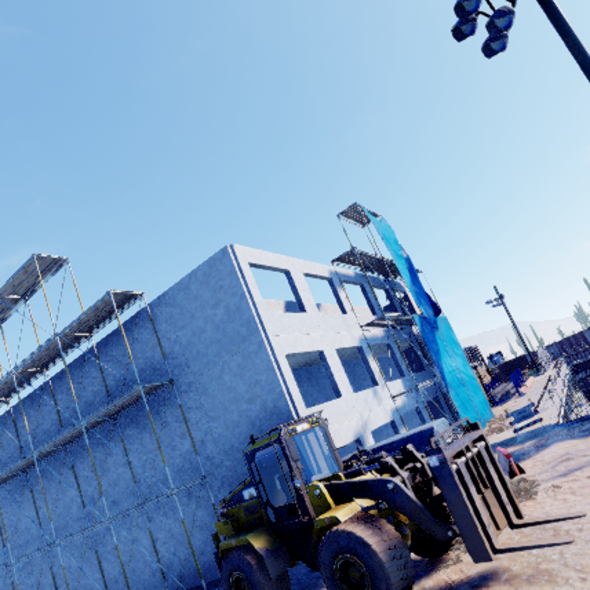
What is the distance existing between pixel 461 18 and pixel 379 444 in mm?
12163

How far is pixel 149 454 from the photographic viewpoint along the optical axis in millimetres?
19467

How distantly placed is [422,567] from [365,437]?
832 cm

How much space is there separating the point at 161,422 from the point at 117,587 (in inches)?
334

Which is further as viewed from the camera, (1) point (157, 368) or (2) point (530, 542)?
(1) point (157, 368)

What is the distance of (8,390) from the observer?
945 inches

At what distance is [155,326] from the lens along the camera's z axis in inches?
773

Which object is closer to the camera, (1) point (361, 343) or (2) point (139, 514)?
(2) point (139, 514)

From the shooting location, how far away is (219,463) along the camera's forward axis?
56.5 ft

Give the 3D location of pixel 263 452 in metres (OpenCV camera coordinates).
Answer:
(-0.85, 4.59, 12.50)

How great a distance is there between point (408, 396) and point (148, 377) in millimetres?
13626

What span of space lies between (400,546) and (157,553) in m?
13.7

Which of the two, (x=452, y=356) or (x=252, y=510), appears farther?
(x=452, y=356)

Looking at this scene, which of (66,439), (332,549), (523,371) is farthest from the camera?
(523,371)

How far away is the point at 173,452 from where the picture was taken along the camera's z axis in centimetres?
1867

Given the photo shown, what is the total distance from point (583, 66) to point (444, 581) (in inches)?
422

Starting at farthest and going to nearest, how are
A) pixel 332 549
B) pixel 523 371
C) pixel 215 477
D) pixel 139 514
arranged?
pixel 523 371 > pixel 139 514 > pixel 215 477 > pixel 332 549

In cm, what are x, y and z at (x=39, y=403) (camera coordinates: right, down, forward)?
(-1341, 589, 2433)

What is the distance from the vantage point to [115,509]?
67.5 ft

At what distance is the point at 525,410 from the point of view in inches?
760

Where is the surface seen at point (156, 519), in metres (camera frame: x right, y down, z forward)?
(-5.92, 9.78, 19.04)

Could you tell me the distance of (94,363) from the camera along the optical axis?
71.7 ft

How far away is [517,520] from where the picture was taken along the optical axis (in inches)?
324
